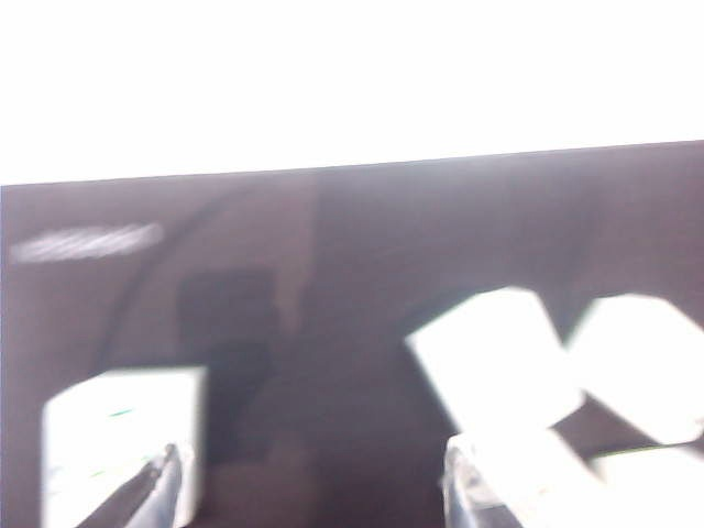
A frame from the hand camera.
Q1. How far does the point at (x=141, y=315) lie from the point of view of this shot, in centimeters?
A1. Approximately 16.7 centimeters.

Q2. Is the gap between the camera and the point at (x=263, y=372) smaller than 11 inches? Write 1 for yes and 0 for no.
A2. 1

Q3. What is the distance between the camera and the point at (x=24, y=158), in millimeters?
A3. Approximately 163 millimeters.

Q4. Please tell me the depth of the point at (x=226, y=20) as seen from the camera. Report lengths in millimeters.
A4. Approximately 170 millimeters.

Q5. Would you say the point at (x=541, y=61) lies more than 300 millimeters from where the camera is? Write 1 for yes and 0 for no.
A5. 0

